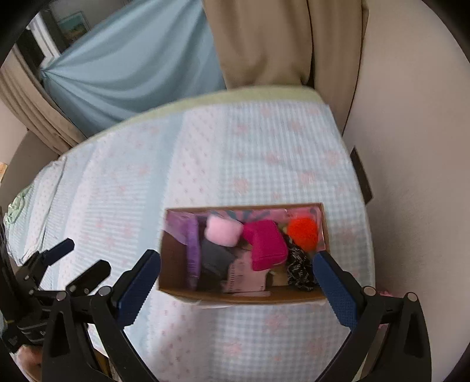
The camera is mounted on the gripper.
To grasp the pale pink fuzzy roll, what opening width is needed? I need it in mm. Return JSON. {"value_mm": 68}
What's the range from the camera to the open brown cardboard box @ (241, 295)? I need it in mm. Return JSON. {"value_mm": 275}
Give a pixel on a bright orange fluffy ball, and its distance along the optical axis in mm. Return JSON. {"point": [303, 231], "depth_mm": 316}
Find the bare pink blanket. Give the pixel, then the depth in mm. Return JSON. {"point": null, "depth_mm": null}
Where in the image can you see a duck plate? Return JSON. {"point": null}
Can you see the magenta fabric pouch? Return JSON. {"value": true}
